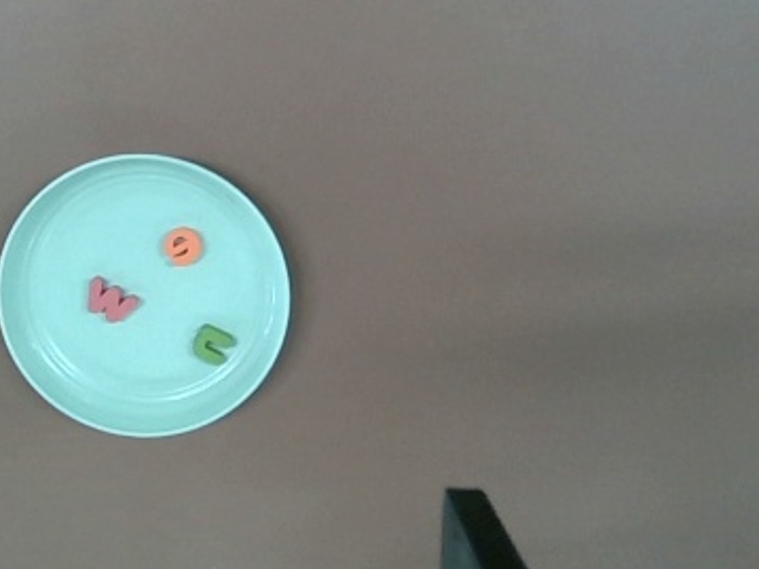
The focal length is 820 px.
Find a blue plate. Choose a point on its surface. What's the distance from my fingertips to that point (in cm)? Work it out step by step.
Where the fingertips would meet: pixel (209, 506), depth ≈ 16.4 cm
Blue plate: pixel (142, 343), depth ≈ 58.1 cm
Forward = object depth - fingertip depth = 58.1 - 16.4 = 41.7 cm
Right of the fingertips ≈ -7.5 cm
Down from the fingertips ≈ 3.6 cm
Distance = √(forward² + right² + down²) = √(41.7² + (-7.5)² + 3.6²) = 42.5 cm
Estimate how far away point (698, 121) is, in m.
0.555
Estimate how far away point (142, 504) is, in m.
0.608
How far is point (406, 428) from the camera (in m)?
0.595
